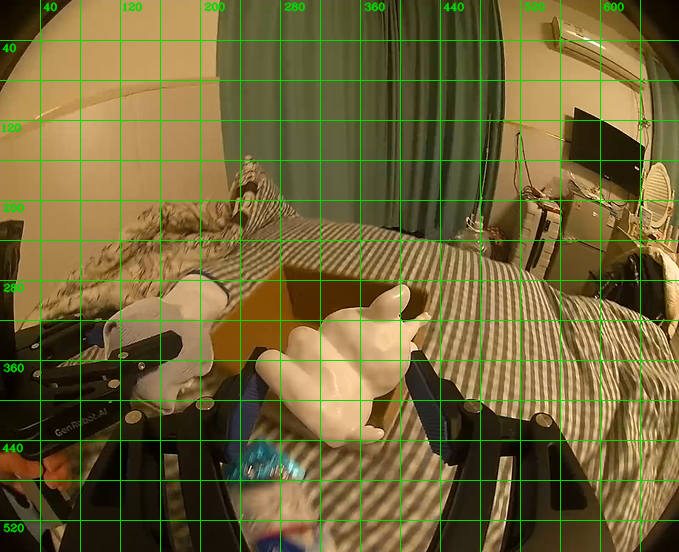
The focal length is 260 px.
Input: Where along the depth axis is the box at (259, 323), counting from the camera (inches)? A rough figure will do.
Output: around 14 in
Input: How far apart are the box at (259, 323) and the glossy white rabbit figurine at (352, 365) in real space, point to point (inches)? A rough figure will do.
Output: around 11 in
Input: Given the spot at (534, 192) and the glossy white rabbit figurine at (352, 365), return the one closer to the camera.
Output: the glossy white rabbit figurine at (352, 365)
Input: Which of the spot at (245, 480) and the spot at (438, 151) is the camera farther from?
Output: the spot at (438, 151)
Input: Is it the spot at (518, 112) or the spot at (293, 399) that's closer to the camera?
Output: the spot at (293, 399)
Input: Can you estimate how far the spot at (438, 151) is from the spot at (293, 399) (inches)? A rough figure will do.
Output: around 86 in
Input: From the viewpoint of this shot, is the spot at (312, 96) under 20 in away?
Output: no
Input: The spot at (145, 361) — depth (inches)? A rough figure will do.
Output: around 5 in
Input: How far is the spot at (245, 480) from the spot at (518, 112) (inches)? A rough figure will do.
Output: around 91 in
